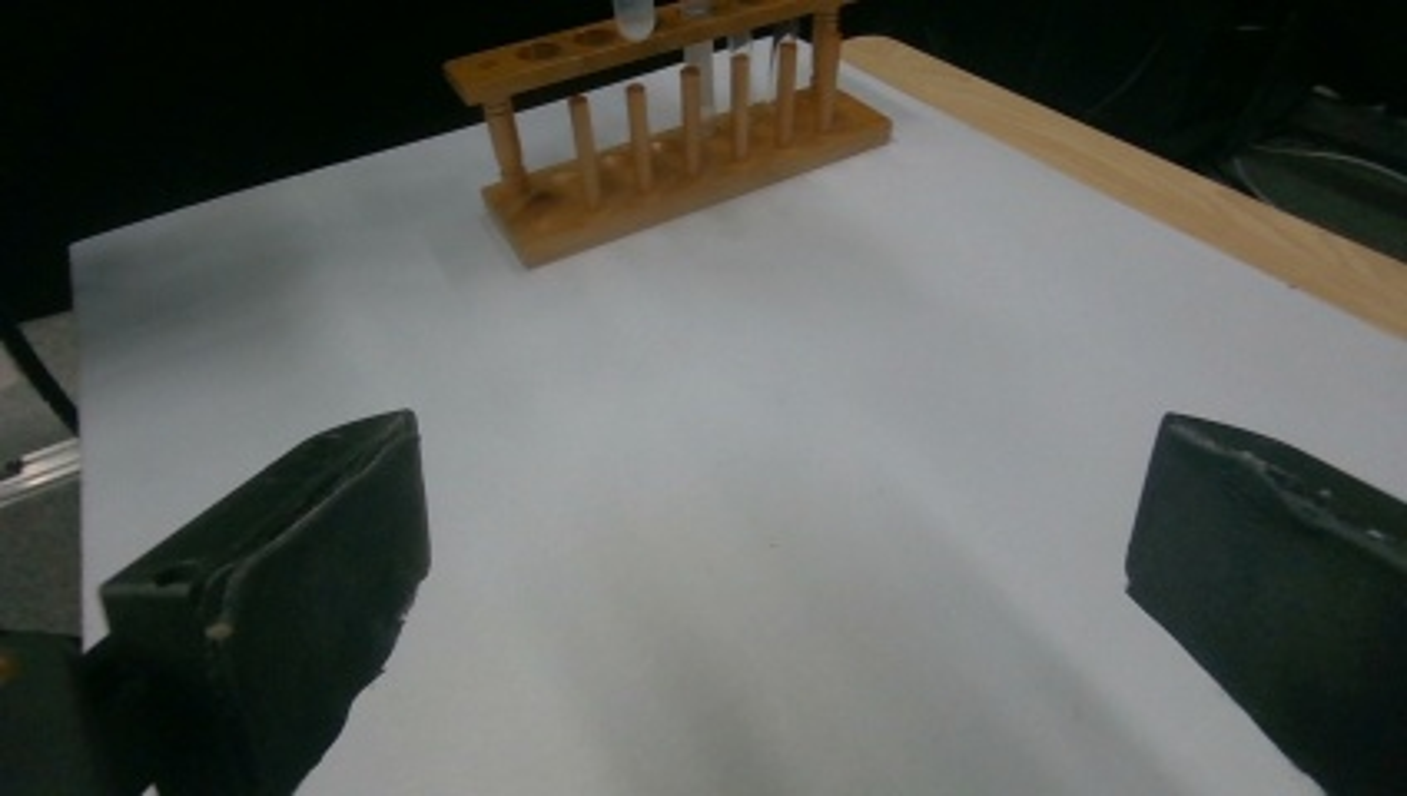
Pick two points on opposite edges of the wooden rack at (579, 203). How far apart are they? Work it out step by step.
Physical span ≈ 21.0 cm
Edges: (500, 161), (839, 44)
Apparent span = √((839 − 500)² + (161 − 44)²) = 359 px
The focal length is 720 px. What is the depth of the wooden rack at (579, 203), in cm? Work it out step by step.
Distance = focal length × physical span / apparent span = 720 × 21.0 / 359 = 42.1 cm
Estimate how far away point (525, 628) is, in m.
0.237
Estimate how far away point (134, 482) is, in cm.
28.9
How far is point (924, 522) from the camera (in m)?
0.259
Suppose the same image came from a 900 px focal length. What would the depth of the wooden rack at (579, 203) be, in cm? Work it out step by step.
Distance = focal length × physical span / apparent span = 900 × 21.0 / 359 = 52.6 cm
